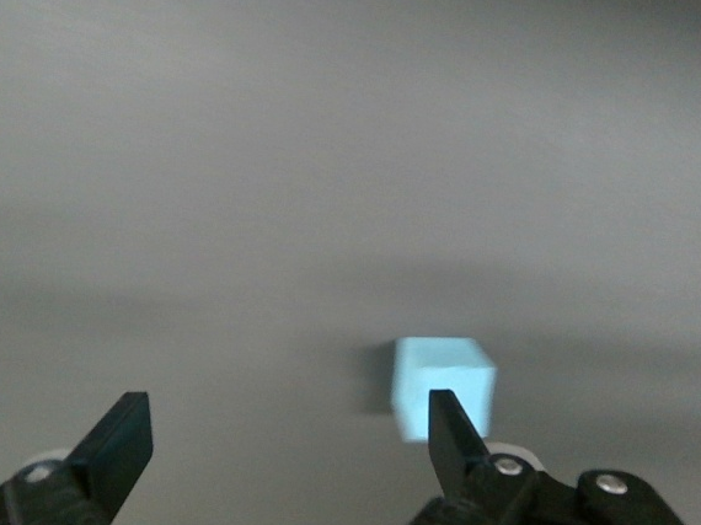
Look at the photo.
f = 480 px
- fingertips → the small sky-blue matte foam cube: 21 cm.
